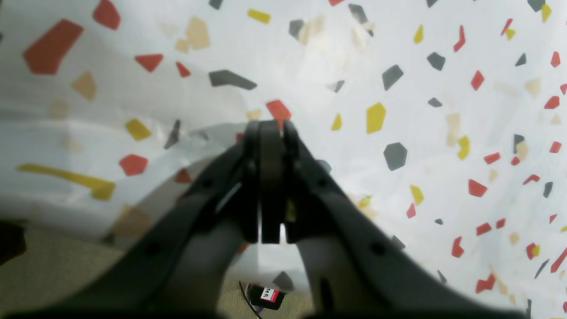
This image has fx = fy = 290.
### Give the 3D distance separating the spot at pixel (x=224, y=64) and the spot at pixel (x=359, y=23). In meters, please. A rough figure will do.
0.06

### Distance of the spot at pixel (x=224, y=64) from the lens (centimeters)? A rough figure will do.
12

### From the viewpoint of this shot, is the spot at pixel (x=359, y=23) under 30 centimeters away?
yes

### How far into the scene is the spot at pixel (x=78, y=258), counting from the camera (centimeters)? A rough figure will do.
81

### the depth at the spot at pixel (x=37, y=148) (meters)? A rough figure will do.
0.09

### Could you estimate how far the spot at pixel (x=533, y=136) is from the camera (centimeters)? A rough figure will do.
17

